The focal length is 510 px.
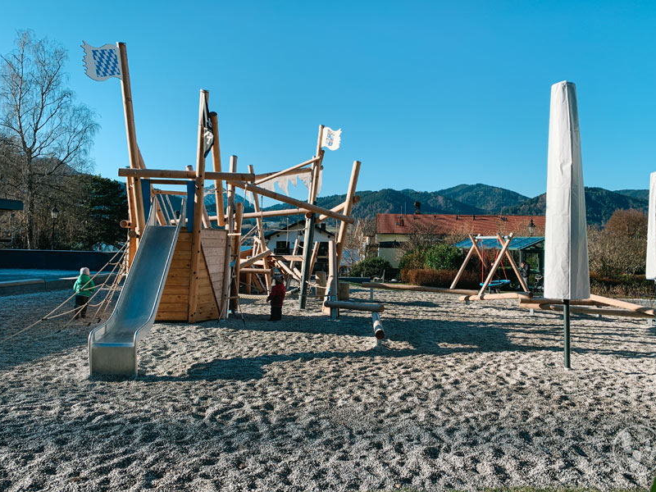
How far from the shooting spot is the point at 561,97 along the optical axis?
6472mm

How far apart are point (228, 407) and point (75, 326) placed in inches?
230

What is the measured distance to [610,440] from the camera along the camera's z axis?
4138 mm

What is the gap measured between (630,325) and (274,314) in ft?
25.5

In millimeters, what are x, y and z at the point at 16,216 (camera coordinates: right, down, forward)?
(-21137, -1974, 34957)

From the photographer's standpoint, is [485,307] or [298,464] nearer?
[298,464]

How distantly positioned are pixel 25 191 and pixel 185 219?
26.6 meters

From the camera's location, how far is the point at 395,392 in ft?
18.1

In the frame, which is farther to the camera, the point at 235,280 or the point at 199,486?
the point at 235,280

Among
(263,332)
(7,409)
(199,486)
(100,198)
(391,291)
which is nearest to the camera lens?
(199,486)

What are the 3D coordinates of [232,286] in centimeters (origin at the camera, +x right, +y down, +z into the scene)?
(-210, 90, 1129)

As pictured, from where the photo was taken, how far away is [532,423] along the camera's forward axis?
14.9 feet

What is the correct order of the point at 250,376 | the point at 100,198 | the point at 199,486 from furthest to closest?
the point at 100,198 > the point at 250,376 > the point at 199,486

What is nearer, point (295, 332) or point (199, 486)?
point (199, 486)

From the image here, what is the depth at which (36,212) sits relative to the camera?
34.8 m

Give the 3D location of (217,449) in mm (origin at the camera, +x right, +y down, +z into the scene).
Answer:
(-827, 1528, 3844)

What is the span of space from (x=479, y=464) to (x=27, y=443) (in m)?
3.35

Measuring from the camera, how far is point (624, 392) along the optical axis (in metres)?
5.68

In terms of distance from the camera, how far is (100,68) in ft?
30.6

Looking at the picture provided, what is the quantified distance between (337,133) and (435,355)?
7.46 m

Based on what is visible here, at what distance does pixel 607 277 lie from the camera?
20998 millimetres

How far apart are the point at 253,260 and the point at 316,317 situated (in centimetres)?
276

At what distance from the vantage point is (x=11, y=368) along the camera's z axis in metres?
6.16
